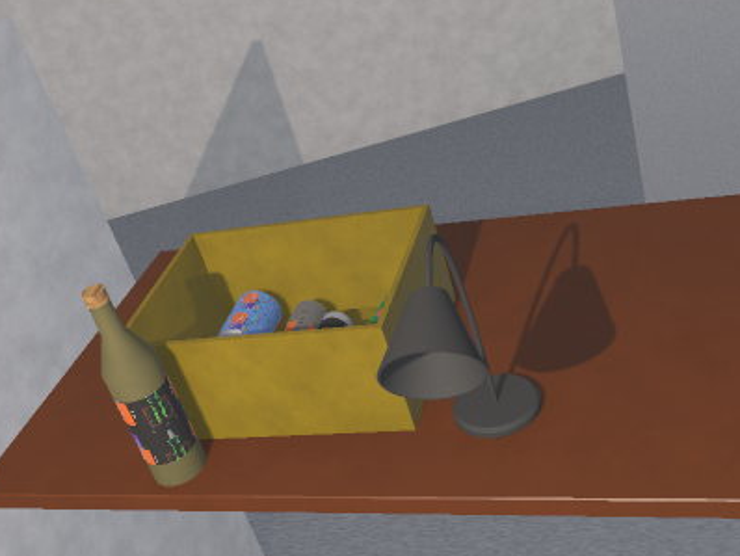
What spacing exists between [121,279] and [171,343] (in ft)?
2.38

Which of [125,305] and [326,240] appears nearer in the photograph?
[326,240]

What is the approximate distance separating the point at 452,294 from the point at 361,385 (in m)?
0.30

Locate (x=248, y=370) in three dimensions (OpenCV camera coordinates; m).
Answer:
(-0.162, 0.124, 1.394)

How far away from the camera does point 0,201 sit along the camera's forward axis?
1.78 m

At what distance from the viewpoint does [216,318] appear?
1.71m

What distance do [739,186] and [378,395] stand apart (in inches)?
70.93

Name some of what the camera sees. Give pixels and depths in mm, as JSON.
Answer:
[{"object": "bottle", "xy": [145, 397], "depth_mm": 1348}]

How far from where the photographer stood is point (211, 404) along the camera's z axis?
1449 mm

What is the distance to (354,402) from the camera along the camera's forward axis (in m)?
1.38

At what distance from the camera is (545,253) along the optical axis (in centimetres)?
165.4

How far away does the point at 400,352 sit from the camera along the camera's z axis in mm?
978

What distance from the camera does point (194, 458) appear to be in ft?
4.67

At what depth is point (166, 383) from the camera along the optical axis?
1.37m

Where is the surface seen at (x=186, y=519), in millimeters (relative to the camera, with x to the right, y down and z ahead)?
(-393, 518, 2238)

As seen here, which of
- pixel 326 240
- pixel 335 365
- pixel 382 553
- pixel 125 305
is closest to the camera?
pixel 335 365

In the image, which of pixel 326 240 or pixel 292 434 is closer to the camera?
pixel 292 434

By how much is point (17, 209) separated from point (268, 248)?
0.49 meters
